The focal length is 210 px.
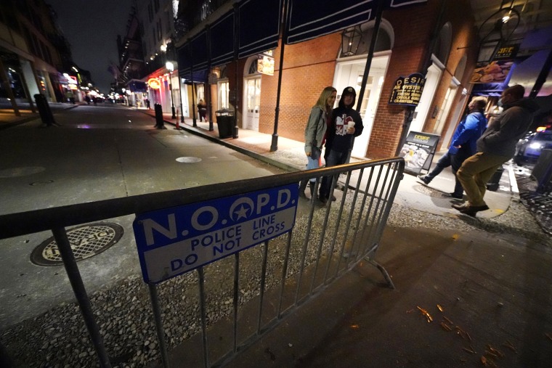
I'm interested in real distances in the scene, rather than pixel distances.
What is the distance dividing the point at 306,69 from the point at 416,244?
8.22 metres

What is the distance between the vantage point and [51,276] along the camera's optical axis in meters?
2.08

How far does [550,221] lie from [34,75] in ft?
109

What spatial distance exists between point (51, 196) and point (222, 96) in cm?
1330

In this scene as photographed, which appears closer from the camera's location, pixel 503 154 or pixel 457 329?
pixel 457 329

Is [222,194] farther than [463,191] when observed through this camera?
No

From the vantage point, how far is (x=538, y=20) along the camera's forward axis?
820 cm

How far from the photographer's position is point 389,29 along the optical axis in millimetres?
6398

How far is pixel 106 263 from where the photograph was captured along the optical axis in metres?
2.28

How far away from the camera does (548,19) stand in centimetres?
805

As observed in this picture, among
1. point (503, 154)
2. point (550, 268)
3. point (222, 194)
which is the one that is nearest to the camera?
point (222, 194)

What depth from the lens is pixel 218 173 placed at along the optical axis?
5.37 metres

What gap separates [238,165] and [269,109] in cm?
594

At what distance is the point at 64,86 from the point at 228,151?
49.4 m

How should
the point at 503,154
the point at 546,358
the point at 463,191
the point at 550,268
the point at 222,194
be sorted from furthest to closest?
the point at 463,191, the point at 503,154, the point at 550,268, the point at 546,358, the point at 222,194

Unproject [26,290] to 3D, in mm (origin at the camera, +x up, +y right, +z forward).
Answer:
(-987, -2307, 1910)

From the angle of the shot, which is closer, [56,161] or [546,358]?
[546,358]

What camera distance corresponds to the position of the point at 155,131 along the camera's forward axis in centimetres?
1170

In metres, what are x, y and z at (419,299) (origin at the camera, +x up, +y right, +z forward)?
(-1.19, 1.48, 2.13)

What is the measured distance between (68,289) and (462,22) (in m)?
12.5

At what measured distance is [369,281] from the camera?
2.32 metres

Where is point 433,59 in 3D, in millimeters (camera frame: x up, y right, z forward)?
(3936, 4984, 6547)

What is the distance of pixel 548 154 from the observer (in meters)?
5.78
